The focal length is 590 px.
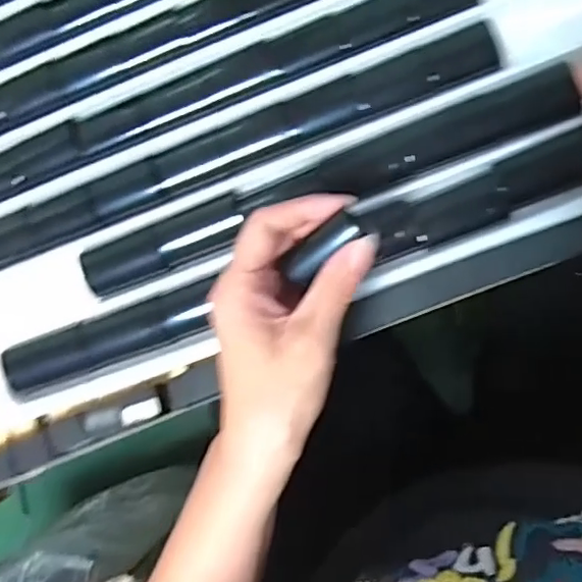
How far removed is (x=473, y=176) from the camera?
0.36 metres

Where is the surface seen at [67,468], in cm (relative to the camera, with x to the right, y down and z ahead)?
(-39.6, 31.4, 118.0)

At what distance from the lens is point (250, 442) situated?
30.5 cm

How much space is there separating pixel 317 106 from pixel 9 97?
21.8 centimetres

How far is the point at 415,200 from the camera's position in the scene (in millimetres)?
367

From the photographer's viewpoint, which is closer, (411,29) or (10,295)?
(411,29)

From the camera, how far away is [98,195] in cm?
41.1

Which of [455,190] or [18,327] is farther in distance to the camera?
[18,327]

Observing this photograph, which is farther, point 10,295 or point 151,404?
point 10,295

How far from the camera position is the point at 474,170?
355mm

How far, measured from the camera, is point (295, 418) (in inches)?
11.76

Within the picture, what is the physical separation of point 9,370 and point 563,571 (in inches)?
13.89

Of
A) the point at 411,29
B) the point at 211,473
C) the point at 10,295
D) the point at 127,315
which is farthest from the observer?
the point at 10,295

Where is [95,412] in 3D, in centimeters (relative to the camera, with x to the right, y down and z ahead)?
(-12.3, 7.6, 41.3)

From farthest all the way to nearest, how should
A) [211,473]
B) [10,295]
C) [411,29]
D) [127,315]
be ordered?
1. [10,295]
2. [127,315]
3. [411,29]
4. [211,473]

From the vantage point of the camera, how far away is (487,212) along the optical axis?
0.35 meters

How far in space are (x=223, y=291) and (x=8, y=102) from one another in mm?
244

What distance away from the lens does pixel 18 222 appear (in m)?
0.43

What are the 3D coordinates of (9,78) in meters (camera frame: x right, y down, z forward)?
(-0.194, -0.151, 0.429)

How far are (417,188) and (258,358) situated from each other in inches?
6.00

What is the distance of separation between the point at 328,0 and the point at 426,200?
151 mm

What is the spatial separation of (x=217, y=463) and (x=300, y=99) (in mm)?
226

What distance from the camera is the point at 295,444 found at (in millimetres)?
306
